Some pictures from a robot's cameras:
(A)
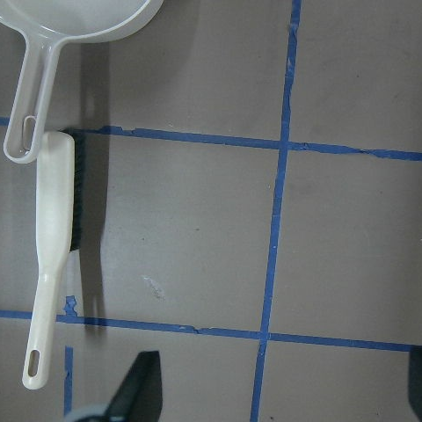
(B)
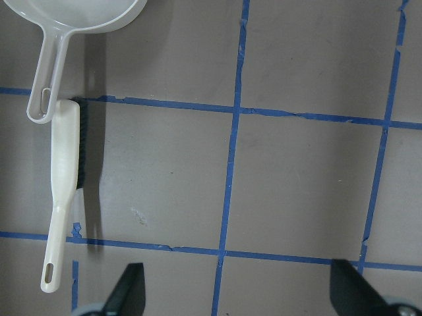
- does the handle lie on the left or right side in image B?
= left
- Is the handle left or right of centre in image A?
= left
